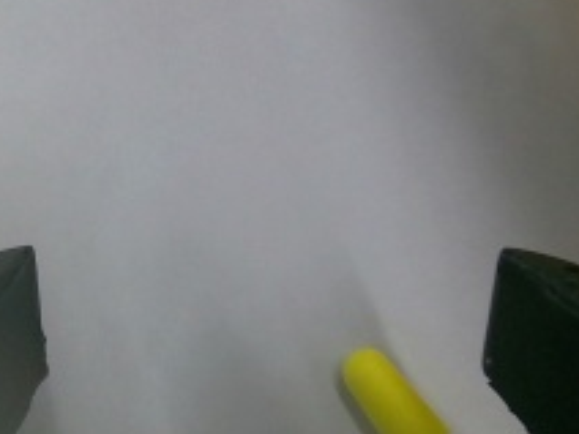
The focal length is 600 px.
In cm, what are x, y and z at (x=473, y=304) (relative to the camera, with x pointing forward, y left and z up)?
(14.4, -4.2, -2.1)

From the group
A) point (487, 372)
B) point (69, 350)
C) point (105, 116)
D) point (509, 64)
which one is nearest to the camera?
point (487, 372)

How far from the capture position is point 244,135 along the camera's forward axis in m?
0.153

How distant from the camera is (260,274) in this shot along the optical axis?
14.0 cm

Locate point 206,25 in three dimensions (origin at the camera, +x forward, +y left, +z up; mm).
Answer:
(163, 23, 52)

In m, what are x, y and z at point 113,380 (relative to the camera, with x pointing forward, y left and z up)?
(0.127, 0.039, -0.037)

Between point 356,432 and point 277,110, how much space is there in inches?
3.19

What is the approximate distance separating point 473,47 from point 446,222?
5.2 cm

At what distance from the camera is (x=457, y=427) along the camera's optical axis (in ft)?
0.439

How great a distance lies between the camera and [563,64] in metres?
0.172

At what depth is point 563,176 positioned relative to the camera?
0.159 meters

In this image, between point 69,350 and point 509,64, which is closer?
point 69,350

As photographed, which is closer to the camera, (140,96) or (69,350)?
(69,350)

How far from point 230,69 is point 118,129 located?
3.4 centimetres

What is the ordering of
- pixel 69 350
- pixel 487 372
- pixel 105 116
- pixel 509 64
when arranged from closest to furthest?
pixel 487 372
pixel 69 350
pixel 105 116
pixel 509 64

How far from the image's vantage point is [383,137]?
0.157m

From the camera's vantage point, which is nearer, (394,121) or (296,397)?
(296,397)

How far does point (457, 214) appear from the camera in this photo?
0.152 m

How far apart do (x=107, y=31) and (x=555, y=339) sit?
13.2cm

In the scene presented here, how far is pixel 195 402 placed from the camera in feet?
0.420

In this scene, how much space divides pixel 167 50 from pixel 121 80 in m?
0.015

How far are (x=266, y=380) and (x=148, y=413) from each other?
2.7 centimetres

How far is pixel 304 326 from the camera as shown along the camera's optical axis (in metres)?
0.137
